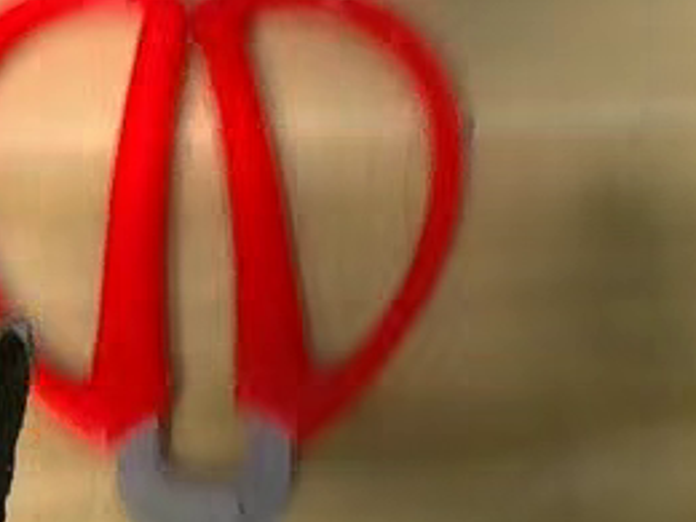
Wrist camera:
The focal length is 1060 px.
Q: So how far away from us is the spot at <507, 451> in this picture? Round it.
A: 17 cm
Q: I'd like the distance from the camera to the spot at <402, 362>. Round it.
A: 18 cm
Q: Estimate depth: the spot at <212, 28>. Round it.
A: 19 cm
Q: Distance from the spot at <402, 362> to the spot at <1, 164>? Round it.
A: 8 cm
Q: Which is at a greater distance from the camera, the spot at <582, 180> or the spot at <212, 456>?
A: The spot at <582, 180>
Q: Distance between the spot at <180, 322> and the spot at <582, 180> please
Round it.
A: 8 cm
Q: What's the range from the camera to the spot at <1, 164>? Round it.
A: 19 cm
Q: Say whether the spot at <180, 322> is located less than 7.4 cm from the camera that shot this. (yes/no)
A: No
